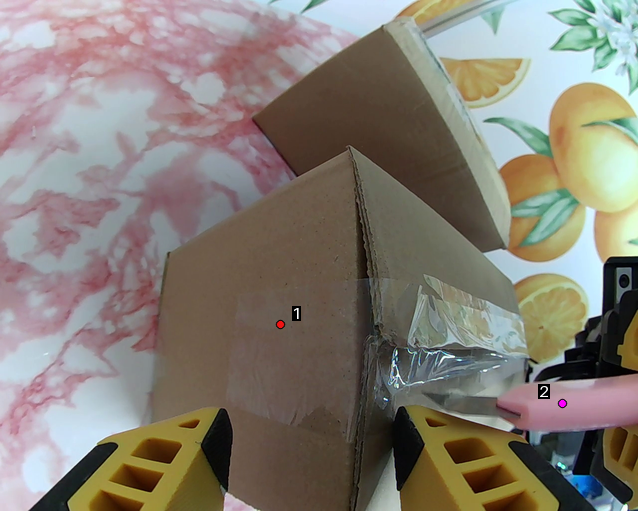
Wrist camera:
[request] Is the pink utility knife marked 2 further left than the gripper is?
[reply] no
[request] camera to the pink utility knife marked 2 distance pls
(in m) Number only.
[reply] 0.055
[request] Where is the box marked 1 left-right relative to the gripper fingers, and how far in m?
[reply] left 0.004
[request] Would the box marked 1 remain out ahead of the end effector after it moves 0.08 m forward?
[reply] no
